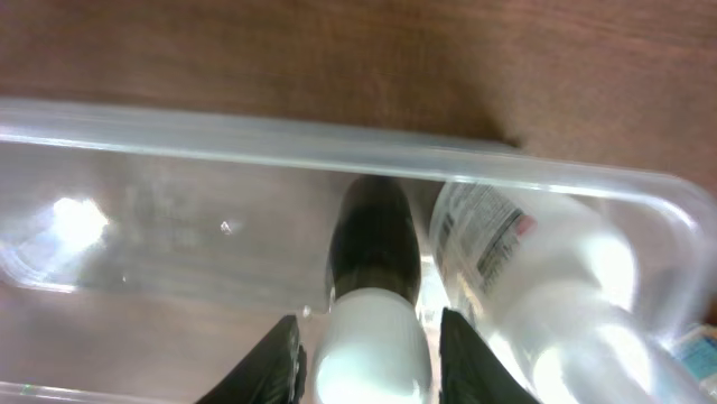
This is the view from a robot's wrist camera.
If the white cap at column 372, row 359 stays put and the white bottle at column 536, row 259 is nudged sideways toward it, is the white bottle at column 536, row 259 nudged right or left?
left
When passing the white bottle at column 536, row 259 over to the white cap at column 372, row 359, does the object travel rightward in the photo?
no
